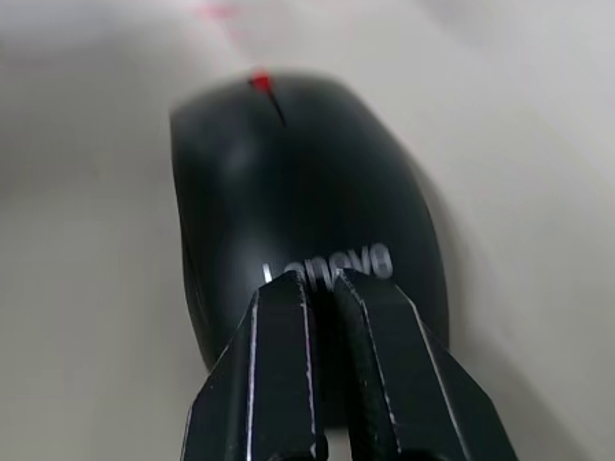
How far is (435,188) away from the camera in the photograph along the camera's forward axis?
0.148m

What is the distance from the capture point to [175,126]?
0.488 ft

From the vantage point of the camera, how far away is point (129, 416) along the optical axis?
10.5 cm

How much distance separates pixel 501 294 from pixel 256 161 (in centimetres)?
6.4

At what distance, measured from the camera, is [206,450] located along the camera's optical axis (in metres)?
0.060

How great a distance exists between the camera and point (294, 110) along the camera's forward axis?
0.143m

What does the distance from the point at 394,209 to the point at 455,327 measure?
29mm

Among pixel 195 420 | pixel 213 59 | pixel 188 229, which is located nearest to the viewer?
pixel 195 420

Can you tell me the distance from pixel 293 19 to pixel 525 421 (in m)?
0.172

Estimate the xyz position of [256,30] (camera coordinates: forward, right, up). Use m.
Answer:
(0.213, -0.020, 0.078)

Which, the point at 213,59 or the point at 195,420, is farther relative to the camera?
the point at 213,59

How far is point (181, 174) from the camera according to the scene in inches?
5.56

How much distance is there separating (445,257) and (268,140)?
0.169 ft

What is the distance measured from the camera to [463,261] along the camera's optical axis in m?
0.128

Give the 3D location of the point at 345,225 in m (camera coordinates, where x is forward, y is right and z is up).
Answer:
(0.116, 0.008, 0.001)

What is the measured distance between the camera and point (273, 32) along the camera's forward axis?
8.34 inches

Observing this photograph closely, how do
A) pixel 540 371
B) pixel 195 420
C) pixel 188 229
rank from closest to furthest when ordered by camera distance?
pixel 195 420
pixel 540 371
pixel 188 229

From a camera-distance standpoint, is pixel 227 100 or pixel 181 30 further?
pixel 181 30

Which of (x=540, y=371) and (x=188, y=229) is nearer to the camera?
(x=540, y=371)

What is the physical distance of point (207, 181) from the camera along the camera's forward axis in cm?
13.4

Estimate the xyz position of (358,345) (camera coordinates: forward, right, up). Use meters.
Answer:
(0.076, 0.007, -0.016)
